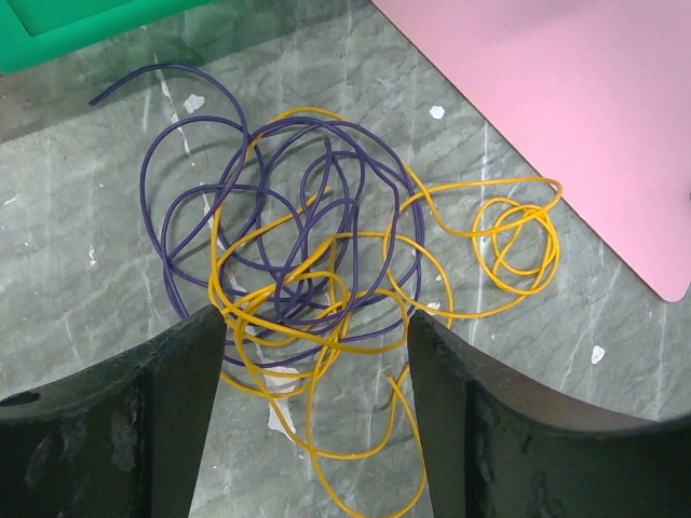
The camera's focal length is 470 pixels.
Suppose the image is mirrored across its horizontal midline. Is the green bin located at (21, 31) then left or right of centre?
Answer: left
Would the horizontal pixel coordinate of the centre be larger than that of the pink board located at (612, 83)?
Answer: no
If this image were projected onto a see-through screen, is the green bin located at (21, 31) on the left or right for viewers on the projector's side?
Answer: left
